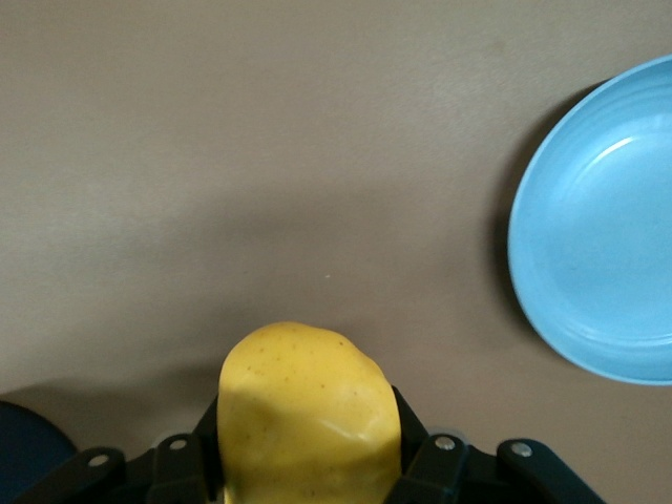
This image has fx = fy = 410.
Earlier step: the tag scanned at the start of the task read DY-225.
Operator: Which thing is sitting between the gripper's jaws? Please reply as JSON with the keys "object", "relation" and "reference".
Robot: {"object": "yellow lumpy object", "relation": "between", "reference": "black gripper jaws"}
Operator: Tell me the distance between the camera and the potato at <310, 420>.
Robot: Its depth is about 11.3 cm.
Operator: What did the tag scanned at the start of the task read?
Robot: The tag read DY-225.
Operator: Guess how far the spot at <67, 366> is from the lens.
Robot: 30.7 cm, roughly.
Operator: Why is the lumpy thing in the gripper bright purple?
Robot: It isn't purple; the lumpy thing in the gripper is yellow.
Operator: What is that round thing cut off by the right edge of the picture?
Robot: A light blue plate or shallow dish
